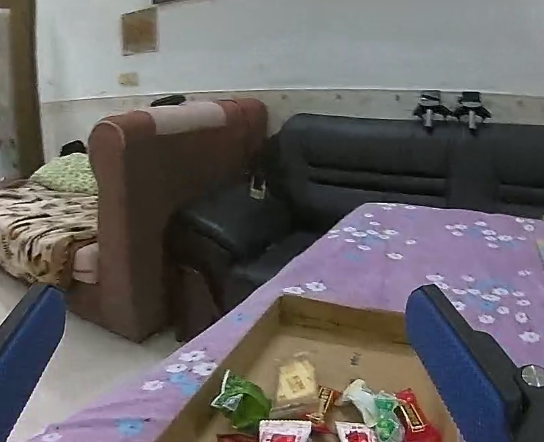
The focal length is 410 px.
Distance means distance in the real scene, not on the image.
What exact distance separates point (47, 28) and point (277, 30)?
2.06 meters

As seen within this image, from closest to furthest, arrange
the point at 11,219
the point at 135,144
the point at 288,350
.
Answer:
1. the point at 288,350
2. the point at 135,144
3. the point at 11,219

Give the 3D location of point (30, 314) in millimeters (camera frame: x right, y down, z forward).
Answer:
(-57, 24, 85)

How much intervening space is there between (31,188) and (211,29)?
5.022 ft

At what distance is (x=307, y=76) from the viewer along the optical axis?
76.22 inches

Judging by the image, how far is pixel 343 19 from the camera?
69.49 inches

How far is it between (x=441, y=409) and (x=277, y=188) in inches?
60.09

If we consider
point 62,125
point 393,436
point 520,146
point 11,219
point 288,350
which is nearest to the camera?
point 393,436

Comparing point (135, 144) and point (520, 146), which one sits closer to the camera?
point (135, 144)

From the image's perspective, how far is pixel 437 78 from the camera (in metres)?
1.66

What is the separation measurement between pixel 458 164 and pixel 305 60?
906 millimetres

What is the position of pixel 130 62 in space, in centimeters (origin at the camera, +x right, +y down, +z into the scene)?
(-90.7, -100.7, 240.2)

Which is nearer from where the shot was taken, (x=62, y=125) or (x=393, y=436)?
(x=393, y=436)

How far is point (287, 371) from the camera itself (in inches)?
14.45

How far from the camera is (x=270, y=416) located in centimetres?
31.0

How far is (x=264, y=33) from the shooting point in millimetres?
1958

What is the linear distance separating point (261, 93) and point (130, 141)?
97.4 centimetres

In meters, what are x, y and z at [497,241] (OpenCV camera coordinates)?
(0.411, 0.048, 0.672)

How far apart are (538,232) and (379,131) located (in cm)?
105.6

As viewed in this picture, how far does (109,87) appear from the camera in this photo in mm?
2546

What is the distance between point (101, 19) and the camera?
95.11 inches

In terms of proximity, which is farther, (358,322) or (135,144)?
(135,144)

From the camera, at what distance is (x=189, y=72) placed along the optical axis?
2.23 m
